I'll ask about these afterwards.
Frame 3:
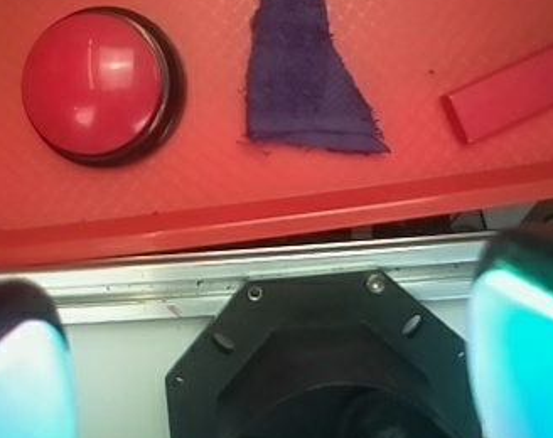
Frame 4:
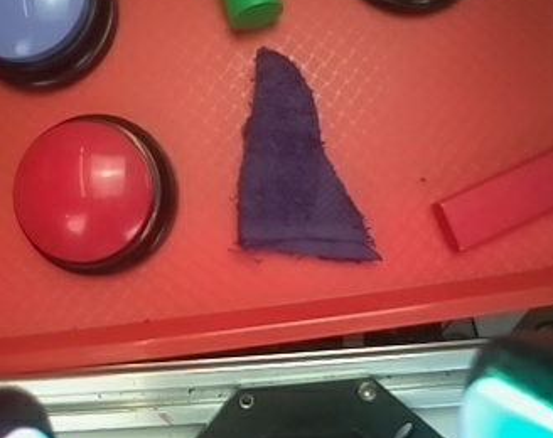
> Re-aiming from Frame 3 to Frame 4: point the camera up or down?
up
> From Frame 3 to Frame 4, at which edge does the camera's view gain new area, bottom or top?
top
